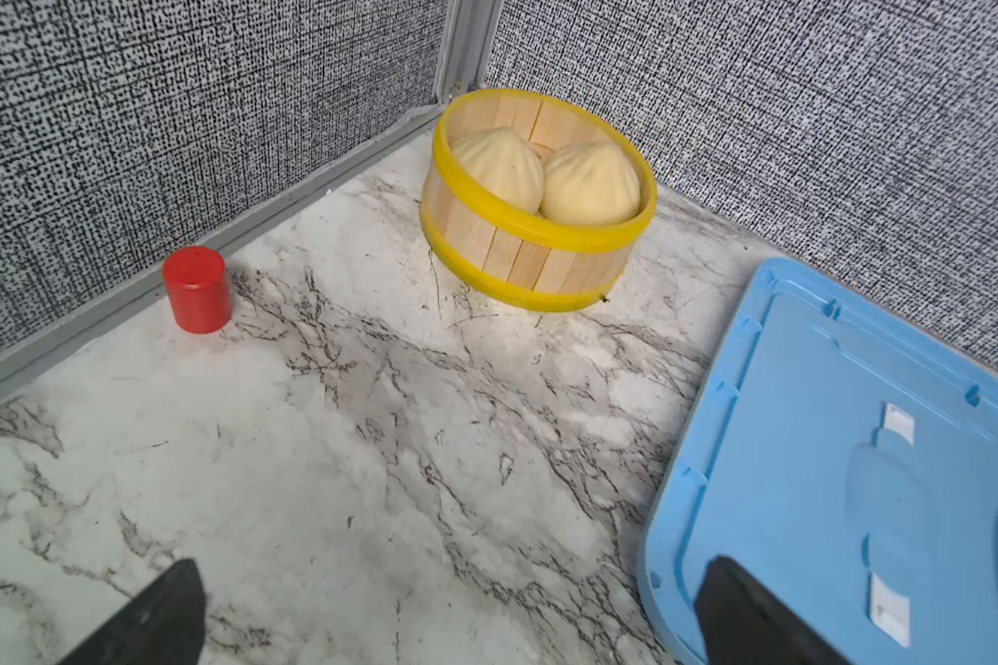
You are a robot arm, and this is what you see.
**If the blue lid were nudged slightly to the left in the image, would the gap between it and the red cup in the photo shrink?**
yes

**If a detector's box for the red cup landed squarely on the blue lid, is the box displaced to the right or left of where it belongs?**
right

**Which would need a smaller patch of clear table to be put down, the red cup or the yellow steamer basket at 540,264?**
the red cup

